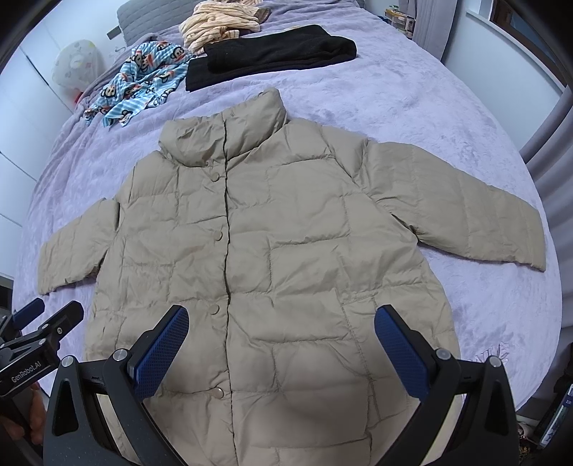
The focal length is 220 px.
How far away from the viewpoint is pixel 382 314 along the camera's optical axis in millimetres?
98

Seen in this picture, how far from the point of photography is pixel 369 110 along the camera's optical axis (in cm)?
34.8

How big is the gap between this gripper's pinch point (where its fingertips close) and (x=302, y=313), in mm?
110

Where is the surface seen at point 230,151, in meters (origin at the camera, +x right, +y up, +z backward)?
(-0.079, 0.145, -0.318)

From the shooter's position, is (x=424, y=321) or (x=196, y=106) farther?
(x=196, y=106)

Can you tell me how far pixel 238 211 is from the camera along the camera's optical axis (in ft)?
0.99

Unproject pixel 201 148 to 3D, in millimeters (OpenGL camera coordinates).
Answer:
(-128, 153, -315)

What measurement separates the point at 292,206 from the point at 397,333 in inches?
8.85

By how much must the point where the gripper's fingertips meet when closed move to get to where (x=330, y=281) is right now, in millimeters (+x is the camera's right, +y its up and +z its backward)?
(55, -6, -110)

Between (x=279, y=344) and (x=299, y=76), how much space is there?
54.4cm

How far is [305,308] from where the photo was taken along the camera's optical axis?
0.762 feet

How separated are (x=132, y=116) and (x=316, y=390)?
29.19 inches

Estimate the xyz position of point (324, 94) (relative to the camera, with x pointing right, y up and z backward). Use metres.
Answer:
(0.091, 0.312, -0.379)

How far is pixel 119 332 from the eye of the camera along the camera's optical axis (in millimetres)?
239

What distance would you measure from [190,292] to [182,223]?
0.11 meters

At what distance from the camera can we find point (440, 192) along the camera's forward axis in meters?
0.25

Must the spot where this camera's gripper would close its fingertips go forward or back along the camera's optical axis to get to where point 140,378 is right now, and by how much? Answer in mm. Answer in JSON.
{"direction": "back", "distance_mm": 71}

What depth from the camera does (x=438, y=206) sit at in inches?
9.62

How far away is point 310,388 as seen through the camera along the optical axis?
186mm

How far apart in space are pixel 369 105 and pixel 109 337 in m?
0.62

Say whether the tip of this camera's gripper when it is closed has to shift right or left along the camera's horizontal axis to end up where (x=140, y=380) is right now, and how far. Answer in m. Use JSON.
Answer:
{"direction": "left", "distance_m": 0.054}

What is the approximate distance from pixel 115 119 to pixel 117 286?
21.49 inches

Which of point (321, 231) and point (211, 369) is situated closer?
point (211, 369)

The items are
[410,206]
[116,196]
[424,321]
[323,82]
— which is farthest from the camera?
[323,82]

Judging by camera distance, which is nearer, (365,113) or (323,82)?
(365,113)

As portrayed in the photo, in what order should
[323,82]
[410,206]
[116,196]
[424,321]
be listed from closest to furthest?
[424,321]
[410,206]
[116,196]
[323,82]

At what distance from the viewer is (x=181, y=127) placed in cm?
32.4
